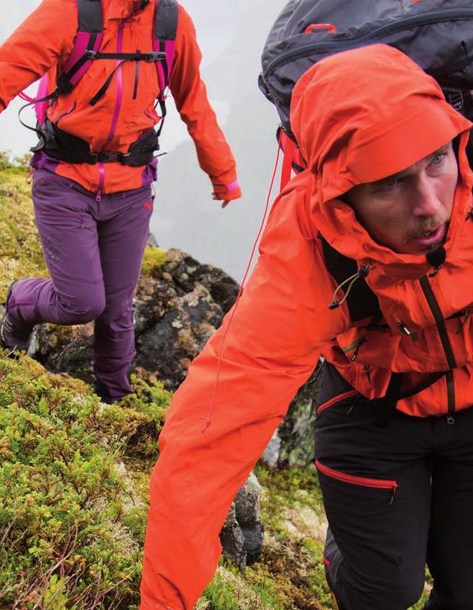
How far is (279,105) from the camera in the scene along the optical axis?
142 inches

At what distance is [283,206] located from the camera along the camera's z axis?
3534 millimetres

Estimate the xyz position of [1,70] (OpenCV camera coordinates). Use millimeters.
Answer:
(-2035, -2019, 5496)

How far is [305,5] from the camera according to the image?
12.0ft

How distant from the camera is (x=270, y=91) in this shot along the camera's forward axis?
3680 mm

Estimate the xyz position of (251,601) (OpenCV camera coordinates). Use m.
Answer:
(0.11, 2.13, 4.33)

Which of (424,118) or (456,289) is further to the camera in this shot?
(456,289)

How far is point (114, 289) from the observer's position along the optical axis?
6.83 m

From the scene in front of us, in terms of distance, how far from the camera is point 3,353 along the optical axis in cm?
608

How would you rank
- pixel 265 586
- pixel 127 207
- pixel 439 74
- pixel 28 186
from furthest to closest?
pixel 28 186 > pixel 127 207 > pixel 265 586 > pixel 439 74

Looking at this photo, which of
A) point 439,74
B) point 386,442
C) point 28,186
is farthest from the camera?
point 28,186

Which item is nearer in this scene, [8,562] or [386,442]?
[8,562]

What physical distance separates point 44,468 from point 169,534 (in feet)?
4.69

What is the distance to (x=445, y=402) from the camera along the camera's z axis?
3979mm

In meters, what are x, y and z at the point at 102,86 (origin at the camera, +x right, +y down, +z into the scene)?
(-1.24, -2.01, 5.86)

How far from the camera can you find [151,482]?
3.14 meters

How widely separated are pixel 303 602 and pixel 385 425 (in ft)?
7.39

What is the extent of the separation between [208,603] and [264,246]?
7.70 ft

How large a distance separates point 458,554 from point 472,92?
9.72ft

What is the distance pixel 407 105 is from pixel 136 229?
14.4 feet

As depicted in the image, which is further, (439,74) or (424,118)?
(439,74)

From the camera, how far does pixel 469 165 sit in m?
3.36

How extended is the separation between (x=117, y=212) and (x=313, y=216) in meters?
3.79
